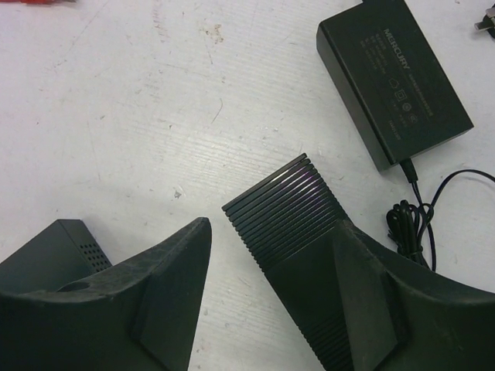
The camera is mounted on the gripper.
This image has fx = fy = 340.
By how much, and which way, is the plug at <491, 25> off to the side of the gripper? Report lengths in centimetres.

15.7 cm to the right

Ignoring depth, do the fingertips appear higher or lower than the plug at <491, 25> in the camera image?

lower

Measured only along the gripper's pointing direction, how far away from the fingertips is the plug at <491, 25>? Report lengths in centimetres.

15.9 cm

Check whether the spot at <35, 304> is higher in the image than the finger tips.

no

